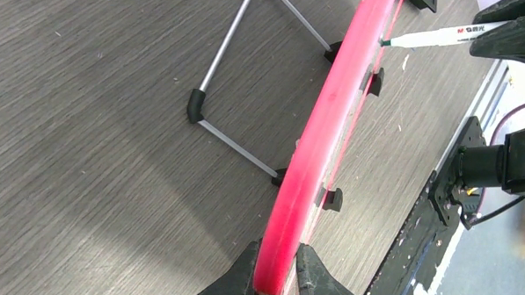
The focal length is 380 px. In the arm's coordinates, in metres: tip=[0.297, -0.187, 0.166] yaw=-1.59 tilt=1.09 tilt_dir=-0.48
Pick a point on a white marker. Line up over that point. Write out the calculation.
White marker: at (458, 35)
Where the gripper would land: (138, 239)
Offset right in the image ≈ 0.133 m
Offset up in the image ≈ 0.126 m
Image right, in the arm's axes = (cos(yaw), sin(yaw)) = (cos(-1.59), sin(-1.59)) = (-0.019, -1.000)
Image up, in the arm's axes = (-sin(yaw), cos(yaw)) = (1.000, -0.019)
Move = offset right × image right + offset up × image up = 0.133 × (-0.019, -1.000) + 0.126 × (1.000, -0.019) = (0.123, -0.135) m
Goal = tip + move = (0.297, -0.187) + (0.123, -0.135) = (0.420, -0.322) m
Distance to move = √(0.123² + (-0.135)²) = 0.183 m
Already lined up (within 0.02 m)? 0.183 ≥ 0.02, so no
